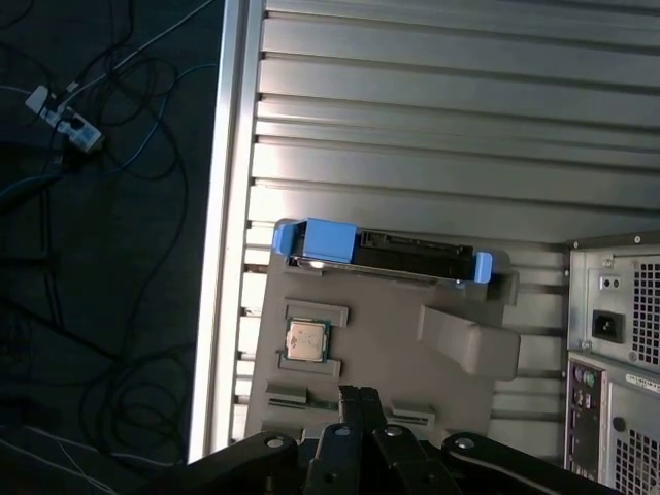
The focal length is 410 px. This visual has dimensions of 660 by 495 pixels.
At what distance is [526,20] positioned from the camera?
15.25 inches

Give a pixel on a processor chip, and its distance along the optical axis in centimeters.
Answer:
(307,341), 35.1 centimeters

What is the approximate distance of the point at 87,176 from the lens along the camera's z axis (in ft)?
3.850

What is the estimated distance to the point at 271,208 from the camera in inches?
14.73

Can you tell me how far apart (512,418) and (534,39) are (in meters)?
0.360

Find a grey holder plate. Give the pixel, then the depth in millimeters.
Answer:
(392, 356), 367 millimeters

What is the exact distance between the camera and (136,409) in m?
1.168

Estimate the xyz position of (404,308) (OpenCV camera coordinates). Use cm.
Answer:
(6.7, 5.1, 36.8)

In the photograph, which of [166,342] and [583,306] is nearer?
[583,306]

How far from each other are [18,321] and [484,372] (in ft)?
4.438

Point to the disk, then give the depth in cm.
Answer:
(382,253), 22.1 cm

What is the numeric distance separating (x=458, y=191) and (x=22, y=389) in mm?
1341

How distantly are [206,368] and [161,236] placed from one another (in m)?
0.908

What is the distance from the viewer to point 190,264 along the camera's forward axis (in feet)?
3.869

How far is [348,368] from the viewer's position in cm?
36.4

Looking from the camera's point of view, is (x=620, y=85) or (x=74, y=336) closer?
(x=620, y=85)

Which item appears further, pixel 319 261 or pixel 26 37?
pixel 26 37

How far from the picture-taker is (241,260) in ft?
1.222

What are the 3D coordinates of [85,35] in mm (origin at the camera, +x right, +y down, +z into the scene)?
(-719, -638, 1185)

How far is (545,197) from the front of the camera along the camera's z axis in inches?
15.05
